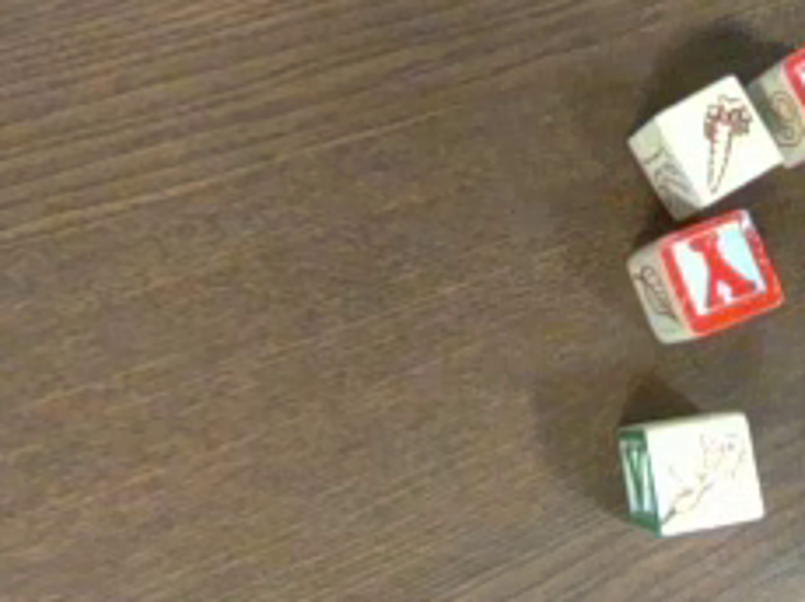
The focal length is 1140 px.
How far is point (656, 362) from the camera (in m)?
0.355
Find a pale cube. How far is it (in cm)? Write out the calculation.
Location: (701, 145)
Endpoints: (649, 180), (762, 116)
Span in the image = √((762 − 649)² + (180 − 116)²) = 130 px
True span ≈ 3.9 cm
Depth = focal length × true span ÷ span in the image = 1140 × 3.9 ÷ 130 = 34.2 cm
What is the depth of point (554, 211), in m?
0.359
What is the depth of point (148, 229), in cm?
33.8
